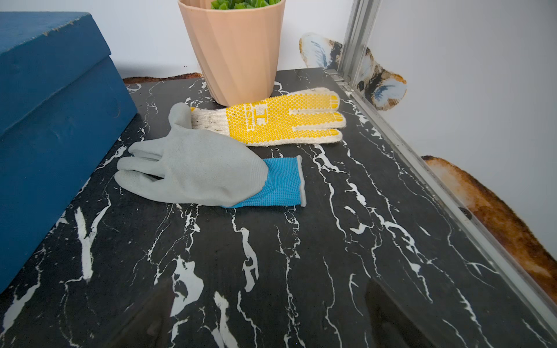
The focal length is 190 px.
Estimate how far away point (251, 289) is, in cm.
15.6
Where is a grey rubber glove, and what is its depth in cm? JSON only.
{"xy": [211, 172], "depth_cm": 20.1}
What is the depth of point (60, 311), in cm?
14.7
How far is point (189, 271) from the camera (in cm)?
16.4
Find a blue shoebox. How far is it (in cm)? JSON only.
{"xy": [68, 109], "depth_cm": 20.1}
